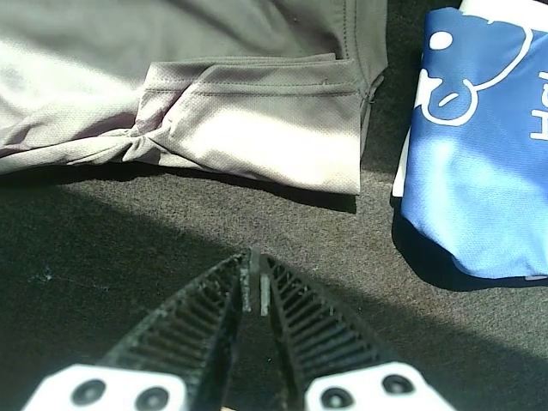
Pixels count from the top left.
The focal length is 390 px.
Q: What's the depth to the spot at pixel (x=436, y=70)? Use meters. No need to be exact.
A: 0.23m
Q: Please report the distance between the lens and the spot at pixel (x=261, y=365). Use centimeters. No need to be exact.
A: 30cm
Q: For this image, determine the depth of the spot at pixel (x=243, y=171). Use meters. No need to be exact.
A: 0.26m
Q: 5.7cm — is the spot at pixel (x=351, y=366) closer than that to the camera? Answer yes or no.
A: No
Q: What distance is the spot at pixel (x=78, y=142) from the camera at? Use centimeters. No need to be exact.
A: 25cm
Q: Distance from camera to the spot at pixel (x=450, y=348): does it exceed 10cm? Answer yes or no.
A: Yes
